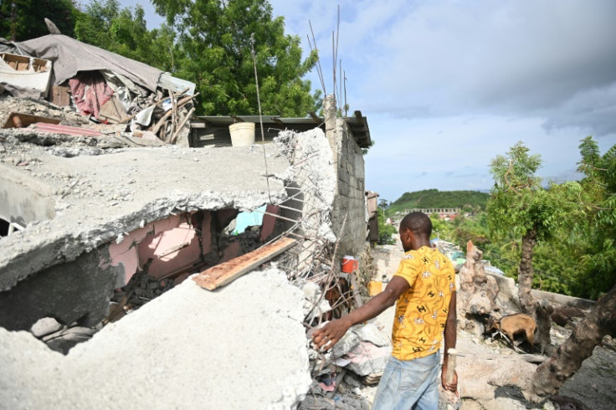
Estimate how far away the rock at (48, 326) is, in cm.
286.3
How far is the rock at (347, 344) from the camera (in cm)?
370.9
